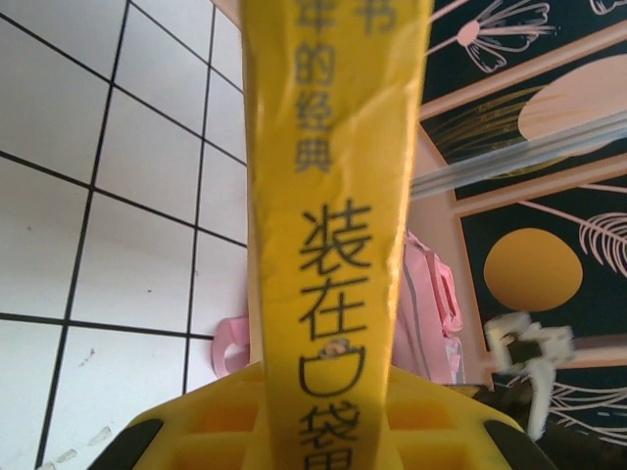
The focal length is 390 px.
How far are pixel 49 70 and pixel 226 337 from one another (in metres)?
0.26

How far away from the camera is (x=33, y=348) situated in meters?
0.23

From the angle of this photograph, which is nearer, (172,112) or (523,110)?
(172,112)

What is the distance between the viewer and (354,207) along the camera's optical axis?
0.156 ft

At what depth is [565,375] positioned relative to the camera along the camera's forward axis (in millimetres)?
724

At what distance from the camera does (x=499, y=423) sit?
63 mm

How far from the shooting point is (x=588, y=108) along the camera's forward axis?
752 millimetres

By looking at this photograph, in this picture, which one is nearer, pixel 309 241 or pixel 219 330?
pixel 309 241

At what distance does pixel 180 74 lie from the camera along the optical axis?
39.7cm

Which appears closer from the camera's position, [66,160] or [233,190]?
[66,160]

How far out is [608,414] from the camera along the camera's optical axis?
2.217ft

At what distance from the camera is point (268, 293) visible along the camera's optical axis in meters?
0.05

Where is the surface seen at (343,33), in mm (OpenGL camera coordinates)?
(3, 22, -41)

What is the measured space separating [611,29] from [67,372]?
80.2 cm

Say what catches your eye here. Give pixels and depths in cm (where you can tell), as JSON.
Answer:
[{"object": "bag", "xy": [431, 313]}, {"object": "yellow cover", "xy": [333, 196], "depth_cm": 4.7}]

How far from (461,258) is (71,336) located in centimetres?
81.1

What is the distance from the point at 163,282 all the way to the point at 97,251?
0.06 metres

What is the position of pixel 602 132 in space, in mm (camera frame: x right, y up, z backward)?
(595, 214, -783)
